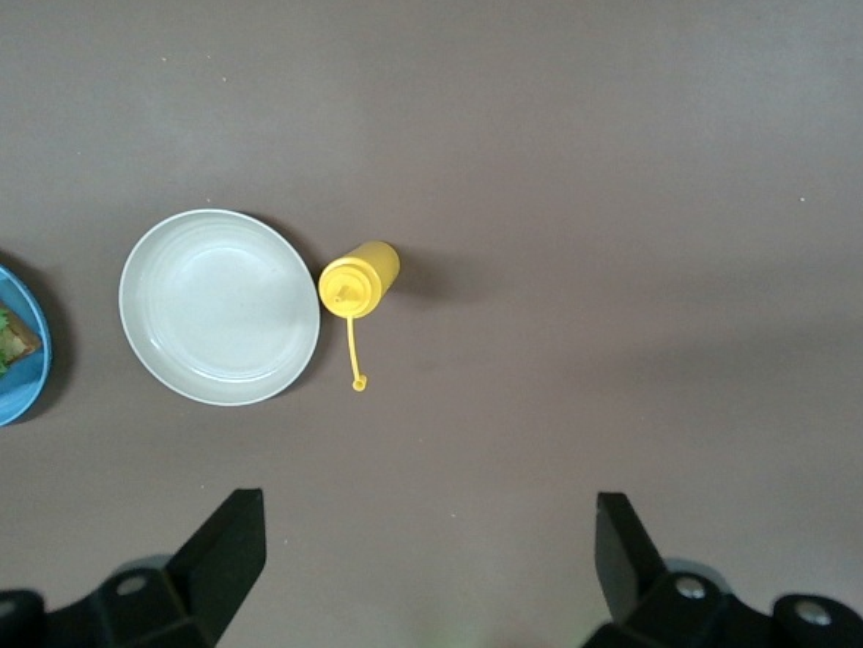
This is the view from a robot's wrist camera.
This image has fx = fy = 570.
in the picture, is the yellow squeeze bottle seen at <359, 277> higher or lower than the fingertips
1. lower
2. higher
2
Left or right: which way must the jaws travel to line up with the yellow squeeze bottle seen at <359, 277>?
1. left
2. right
1
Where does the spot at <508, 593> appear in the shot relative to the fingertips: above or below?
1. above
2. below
2
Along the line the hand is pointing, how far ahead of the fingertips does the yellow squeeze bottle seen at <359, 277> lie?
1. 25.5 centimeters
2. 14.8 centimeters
1
